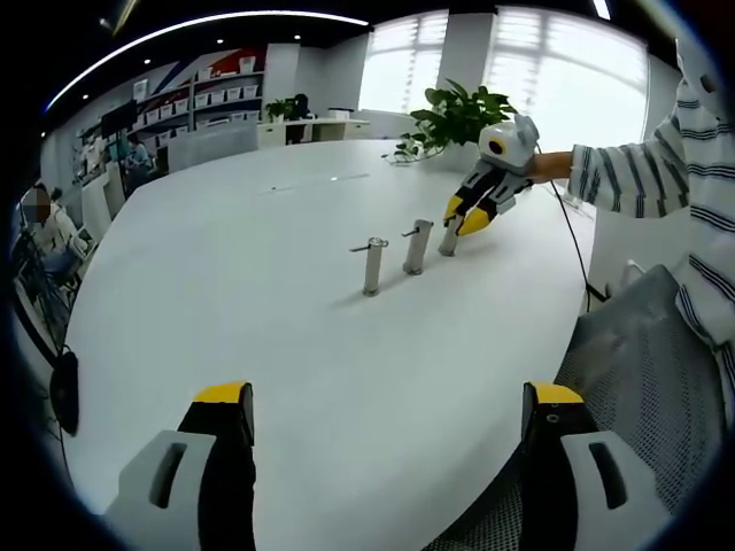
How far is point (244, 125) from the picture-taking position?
78.4 cm

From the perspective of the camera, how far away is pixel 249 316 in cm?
21.5

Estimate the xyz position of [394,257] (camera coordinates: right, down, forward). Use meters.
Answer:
(0.015, -0.030, 0.320)

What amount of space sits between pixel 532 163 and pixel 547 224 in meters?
0.370

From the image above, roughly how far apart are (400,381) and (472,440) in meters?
0.078

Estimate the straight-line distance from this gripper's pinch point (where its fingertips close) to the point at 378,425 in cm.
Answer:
6.3

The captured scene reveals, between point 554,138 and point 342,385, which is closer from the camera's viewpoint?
point 342,385

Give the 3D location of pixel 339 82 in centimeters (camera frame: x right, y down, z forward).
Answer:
(-85.2, -383.5, 350.3)

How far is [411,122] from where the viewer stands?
2.800m

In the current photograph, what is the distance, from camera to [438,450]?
0.469ft

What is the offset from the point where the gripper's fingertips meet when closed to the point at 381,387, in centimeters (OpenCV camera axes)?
(-0.5, 2.7, 6.6)

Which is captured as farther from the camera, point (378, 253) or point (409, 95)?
point (409, 95)

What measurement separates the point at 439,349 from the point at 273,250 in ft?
0.784

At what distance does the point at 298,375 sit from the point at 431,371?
11.2cm

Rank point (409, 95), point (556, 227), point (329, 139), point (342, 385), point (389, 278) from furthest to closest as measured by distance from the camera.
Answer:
1. point (329, 139)
2. point (409, 95)
3. point (556, 227)
4. point (389, 278)
5. point (342, 385)

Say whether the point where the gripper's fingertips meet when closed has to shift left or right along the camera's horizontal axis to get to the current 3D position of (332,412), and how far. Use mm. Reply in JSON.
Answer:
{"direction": "left", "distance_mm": 41}

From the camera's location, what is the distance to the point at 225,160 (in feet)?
2.387

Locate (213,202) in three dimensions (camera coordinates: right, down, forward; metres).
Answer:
(-0.365, -0.166, 0.409)

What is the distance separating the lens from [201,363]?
16.4cm

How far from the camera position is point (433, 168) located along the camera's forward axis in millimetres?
786

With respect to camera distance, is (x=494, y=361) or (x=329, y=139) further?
(x=329, y=139)

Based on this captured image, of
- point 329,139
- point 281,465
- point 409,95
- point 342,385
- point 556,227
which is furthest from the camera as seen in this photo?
point 329,139

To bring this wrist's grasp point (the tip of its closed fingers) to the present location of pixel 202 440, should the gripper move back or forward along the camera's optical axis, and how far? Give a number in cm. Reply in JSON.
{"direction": "back", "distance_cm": 6.4}

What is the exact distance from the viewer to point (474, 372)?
0.654 feet

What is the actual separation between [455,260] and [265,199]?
0.375 meters

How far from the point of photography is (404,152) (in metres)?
0.707

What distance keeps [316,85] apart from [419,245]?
18.536 ft
